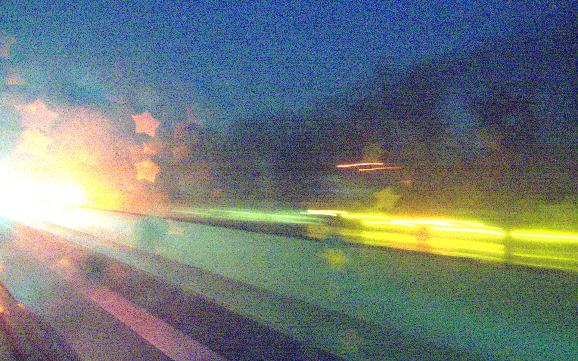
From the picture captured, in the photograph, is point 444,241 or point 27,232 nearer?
point 27,232

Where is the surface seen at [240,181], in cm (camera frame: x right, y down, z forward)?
(-833, 30, 5619)

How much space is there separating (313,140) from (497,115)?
27.4 metres

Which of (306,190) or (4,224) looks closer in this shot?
(4,224)

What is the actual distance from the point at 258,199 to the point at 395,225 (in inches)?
1300

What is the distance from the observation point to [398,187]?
1468cm

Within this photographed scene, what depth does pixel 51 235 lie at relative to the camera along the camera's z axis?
9144 mm

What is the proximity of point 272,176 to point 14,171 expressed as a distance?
153 feet

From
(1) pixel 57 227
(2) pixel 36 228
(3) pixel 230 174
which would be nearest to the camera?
(1) pixel 57 227

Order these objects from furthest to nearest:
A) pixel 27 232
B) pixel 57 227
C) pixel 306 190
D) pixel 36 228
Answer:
pixel 306 190 > pixel 36 228 > pixel 27 232 > pixel 57 227

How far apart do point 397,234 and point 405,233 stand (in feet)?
1.22

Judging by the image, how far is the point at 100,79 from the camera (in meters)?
1.36

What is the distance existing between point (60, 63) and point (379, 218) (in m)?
15.3

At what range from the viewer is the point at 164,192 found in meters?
67.7

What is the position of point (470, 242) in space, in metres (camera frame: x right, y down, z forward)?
(7.56, 2.50, 12.20)

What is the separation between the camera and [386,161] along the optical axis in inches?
593

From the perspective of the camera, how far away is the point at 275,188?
4760cm

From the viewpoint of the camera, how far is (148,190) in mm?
75690

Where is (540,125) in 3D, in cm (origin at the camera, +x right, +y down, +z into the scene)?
(3276, -675, 3837)

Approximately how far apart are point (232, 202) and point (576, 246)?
42.2m

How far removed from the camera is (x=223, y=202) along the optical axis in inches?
1958

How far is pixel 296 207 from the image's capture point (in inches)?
1548
